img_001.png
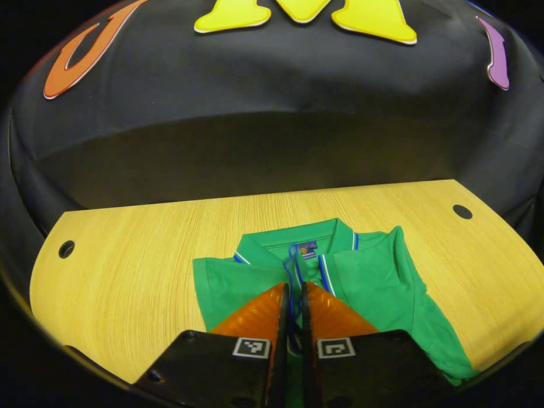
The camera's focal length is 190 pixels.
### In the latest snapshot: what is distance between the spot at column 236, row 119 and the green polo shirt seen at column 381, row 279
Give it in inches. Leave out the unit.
11.7

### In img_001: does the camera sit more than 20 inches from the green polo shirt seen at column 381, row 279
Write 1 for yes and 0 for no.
0

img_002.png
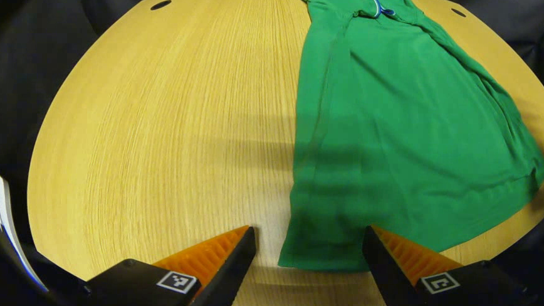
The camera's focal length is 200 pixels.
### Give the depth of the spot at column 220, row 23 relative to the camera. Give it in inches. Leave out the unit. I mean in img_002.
9.1

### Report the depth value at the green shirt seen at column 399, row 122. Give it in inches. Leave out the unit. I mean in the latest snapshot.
5.9

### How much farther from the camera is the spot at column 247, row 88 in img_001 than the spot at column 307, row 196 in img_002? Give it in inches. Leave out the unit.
2.6

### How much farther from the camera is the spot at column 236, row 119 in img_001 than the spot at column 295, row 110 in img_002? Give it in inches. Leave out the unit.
2.8

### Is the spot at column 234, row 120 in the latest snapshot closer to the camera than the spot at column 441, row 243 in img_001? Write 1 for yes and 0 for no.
1

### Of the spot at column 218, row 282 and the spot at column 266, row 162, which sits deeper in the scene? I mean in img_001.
spot at column 266, row 162

